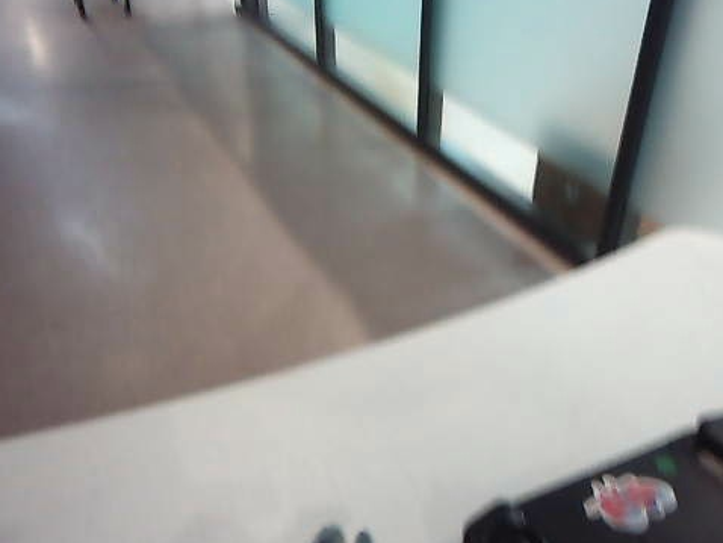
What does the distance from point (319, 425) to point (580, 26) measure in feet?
5.21

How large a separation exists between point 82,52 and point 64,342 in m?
2.30

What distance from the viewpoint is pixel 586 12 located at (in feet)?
5.56

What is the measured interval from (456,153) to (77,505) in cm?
220.0

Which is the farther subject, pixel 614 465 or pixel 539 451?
pixel 539 451

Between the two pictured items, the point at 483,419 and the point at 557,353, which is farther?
the point at 557,353

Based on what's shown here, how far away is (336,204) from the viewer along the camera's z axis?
225.5cm

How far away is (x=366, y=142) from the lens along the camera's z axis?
268.6 cm

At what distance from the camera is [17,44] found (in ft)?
11.74

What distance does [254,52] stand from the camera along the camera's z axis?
3594mm

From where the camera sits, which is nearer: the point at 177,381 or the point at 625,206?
the point at 177,381

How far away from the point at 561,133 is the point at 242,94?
1645mm

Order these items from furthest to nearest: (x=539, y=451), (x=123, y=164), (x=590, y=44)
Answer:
(x=123, y=164), (x=590, y=44), (x=539, y=451)

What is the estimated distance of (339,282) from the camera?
187.3 centimetres

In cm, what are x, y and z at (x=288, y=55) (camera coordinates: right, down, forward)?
(-37.2, -110.9, 359.0)

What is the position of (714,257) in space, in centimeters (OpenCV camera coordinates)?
(32.9, -1.3, 62.0)

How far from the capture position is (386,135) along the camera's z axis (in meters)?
2.75

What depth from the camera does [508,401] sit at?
0.46m

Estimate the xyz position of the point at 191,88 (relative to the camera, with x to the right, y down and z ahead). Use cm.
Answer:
(-74.4, -80.5, 311.2)

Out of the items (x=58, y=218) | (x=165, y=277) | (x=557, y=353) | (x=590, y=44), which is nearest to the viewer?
(x=557, y=353)

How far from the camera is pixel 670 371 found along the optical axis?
484 millimetres

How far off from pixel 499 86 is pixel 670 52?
663 millimetres

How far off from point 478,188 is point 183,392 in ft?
4.10
